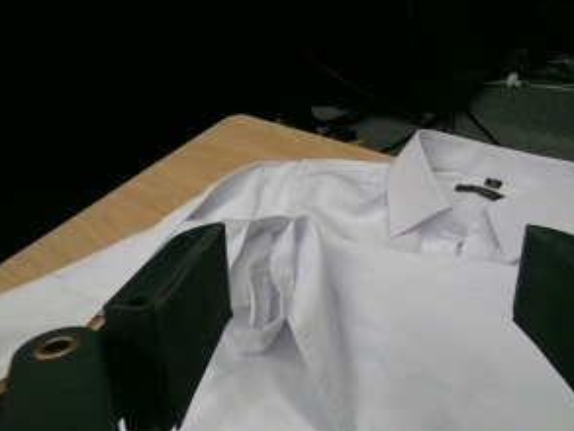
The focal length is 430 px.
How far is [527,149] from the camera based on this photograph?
4.466ft

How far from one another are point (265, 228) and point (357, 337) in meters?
0.099

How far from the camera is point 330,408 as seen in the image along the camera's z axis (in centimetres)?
24.9

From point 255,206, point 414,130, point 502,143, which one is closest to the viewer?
point 255,206

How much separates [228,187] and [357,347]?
0.230 metres

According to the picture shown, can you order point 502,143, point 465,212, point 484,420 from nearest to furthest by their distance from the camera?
point 484,420 < point 465,212 < point 502,143

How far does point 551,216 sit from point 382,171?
0.172 meters

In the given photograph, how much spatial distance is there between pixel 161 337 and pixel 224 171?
0.459m

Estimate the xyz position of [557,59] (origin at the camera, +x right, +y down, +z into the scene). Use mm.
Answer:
(1157, -671, 1709)

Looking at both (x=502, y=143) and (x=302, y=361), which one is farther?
(x=502, y=143)

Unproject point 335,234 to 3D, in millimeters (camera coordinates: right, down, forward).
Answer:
(45, 17, 389)

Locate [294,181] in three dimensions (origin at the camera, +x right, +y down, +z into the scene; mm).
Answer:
(9, -35, 436)

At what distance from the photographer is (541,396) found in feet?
0.781

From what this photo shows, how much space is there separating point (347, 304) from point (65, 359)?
0.854 feet

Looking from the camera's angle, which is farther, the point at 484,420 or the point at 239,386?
the point at 239,386

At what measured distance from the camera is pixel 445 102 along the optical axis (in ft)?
4.852

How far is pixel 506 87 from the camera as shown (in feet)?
5.540

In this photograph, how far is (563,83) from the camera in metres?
1.614

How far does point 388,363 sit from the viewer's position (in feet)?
0.888

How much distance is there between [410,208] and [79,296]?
296mm

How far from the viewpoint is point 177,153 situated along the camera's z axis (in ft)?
1.901

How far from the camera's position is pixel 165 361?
70mm

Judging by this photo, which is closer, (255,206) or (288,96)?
(255,206)
